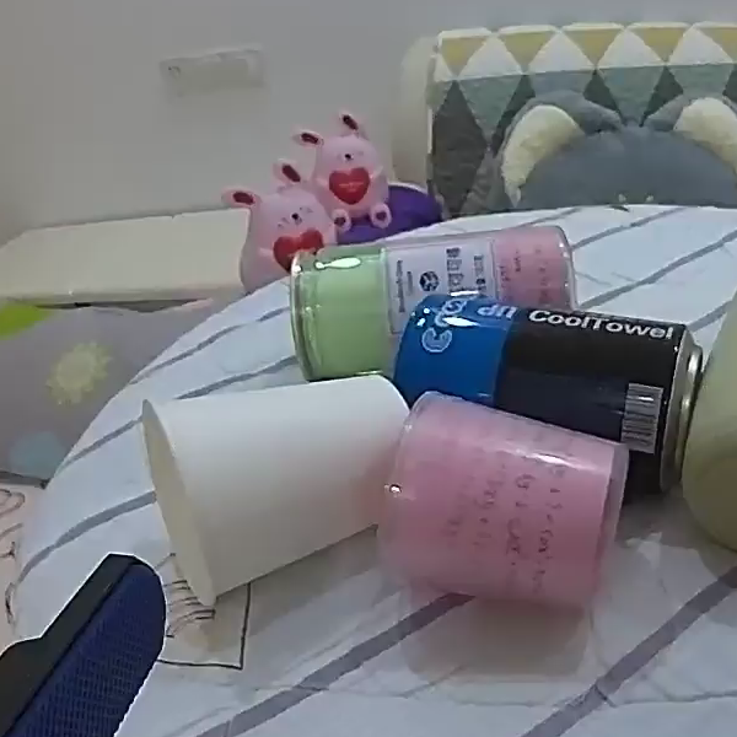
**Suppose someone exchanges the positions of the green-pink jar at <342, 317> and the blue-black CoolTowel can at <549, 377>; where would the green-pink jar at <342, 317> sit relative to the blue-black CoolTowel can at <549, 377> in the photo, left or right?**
right

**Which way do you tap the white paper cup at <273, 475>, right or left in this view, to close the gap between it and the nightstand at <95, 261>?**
left

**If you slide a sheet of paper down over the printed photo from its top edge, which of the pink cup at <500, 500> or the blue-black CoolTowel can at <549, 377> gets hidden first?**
the blue-black CoolTowel can

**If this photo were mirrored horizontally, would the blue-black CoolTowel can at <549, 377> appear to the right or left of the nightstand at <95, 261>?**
left

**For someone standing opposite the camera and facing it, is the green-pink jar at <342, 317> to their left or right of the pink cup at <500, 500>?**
right

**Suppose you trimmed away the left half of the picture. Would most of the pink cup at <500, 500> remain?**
yes

